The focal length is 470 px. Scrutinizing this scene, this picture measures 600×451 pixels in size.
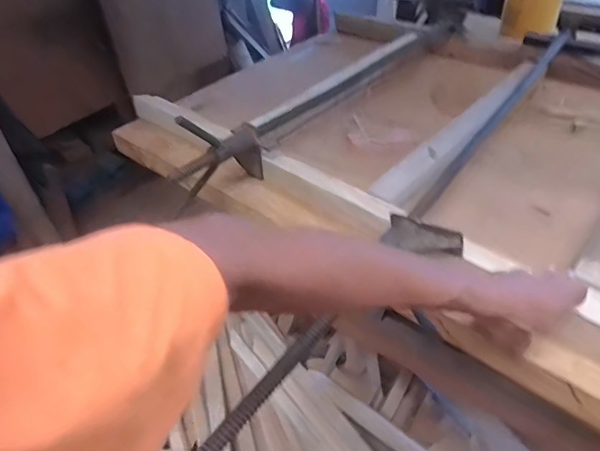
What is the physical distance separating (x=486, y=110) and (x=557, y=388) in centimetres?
51.1

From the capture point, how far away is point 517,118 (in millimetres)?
871

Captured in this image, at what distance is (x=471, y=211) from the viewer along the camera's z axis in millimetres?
719

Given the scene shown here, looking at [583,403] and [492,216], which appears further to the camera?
[492,216]

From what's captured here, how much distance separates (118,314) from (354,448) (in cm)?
133.2

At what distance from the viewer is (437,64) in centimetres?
112.3

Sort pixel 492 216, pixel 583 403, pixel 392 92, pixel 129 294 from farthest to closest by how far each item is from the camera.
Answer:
pixel 392 92 → pixel 492 216 → pixel 583 403 → pixel 129 294

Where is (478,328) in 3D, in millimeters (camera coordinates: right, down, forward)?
(208, 120, 543)

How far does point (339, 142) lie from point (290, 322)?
0.886 m

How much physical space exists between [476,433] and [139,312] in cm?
136.5

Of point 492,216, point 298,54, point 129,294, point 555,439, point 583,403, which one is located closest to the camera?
point 129,294

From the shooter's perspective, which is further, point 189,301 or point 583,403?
point 583,403

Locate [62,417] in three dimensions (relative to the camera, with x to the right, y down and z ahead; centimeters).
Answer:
(-8.3, 6.7, 16.2)

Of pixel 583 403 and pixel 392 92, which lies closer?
pixel 583 403

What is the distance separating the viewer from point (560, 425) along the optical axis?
1.380 metres

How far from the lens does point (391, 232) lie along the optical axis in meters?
0.605

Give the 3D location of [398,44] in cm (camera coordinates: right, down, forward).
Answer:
(22.3, -40.7, 104.9)

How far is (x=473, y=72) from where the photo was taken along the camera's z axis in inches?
42.68

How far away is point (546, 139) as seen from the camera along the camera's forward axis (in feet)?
2.782

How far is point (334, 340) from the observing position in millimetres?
1511

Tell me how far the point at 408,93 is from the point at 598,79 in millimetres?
417

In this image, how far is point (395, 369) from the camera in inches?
65.06

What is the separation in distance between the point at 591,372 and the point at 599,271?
13.3 centimetres
